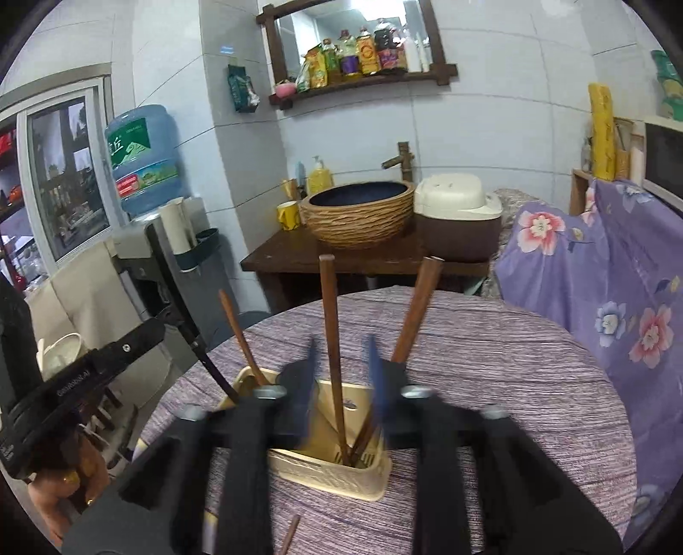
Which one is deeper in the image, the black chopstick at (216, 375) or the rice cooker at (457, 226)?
The rice cooker.

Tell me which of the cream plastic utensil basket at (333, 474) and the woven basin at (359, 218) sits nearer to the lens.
The cream plastic utensil basket.

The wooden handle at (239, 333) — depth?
21.9 cm.

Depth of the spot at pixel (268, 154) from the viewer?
100.0 cm.

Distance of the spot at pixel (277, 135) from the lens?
103.9 cm.

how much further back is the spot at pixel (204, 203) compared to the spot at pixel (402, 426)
80.4 cm.

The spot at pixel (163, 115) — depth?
65.2 cm.

